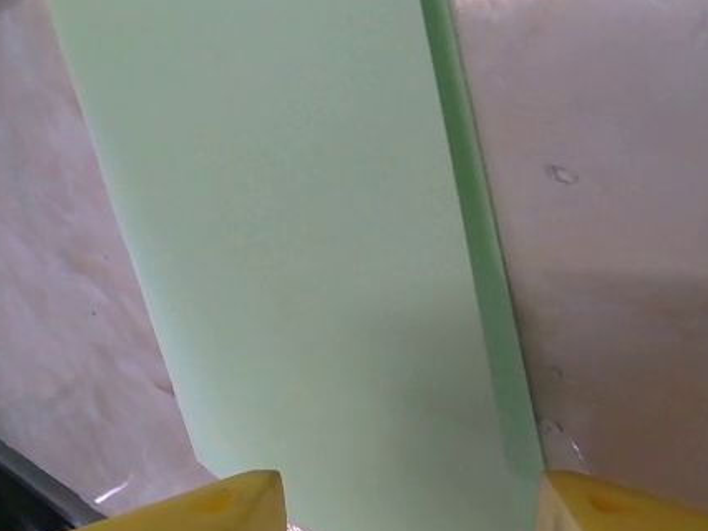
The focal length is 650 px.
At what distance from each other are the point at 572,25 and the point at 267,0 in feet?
0.163

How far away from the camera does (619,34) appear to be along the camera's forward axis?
0.218 feet

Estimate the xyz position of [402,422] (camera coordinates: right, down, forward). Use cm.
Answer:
(0.9, 2.8, 11.8)

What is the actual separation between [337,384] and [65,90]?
9.4cm

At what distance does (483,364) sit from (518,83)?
0.043m

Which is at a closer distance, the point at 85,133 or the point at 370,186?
the point at 370,186

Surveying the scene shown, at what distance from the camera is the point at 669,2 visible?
0.062 metres

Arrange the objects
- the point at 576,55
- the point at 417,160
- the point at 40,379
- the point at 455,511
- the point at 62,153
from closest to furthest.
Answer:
the point at 576,55
the point at 417,160
the point at 455,511
the point at 62,153
the point at 40,379

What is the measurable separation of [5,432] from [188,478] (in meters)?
0.199

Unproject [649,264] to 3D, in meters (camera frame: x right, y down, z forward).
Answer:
(0.035, 0.000, 0.074)

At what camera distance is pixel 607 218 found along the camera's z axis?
0.075m

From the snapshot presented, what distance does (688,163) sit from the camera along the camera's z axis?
66 mm

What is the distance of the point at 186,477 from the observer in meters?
0.201

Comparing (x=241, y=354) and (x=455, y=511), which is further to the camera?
(x=241, y=354)

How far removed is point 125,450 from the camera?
0.230 metres

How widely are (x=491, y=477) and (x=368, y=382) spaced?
0.027 meters

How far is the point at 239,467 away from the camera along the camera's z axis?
17.2 centimetres

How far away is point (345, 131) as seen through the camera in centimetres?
9.9

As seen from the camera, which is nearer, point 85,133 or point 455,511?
point 455,511

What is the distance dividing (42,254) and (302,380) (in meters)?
0.116

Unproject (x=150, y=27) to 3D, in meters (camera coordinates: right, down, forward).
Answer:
(-0.038, -0.044, 0.123)

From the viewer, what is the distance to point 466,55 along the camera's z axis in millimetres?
80

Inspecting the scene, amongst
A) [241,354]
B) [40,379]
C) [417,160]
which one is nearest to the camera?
[417,160]
